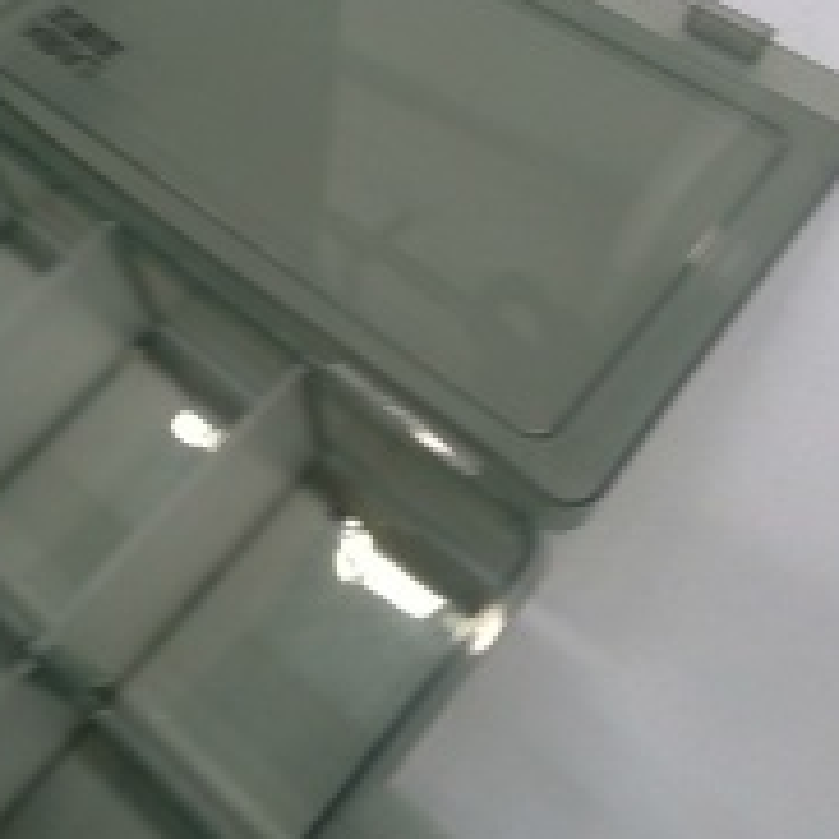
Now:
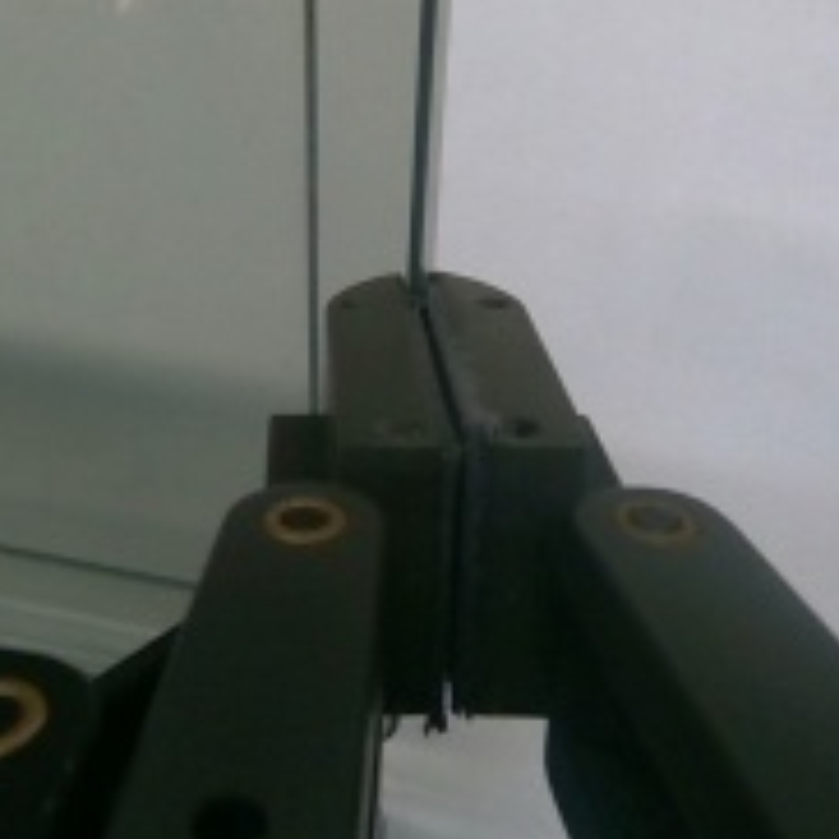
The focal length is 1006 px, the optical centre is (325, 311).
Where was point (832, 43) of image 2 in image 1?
out of view
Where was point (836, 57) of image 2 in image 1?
out of view
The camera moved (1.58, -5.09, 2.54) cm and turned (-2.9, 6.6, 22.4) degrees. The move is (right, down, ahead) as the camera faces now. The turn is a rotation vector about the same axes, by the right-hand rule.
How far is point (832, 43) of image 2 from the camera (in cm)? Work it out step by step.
Match in image 1: out of view, so can't triangulate
Estimated depth ≈ 21.5 cm
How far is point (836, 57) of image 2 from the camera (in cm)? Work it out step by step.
Match in image 1: out of view, so can't triangulate
Estimated depth ≈ 21.4 cm
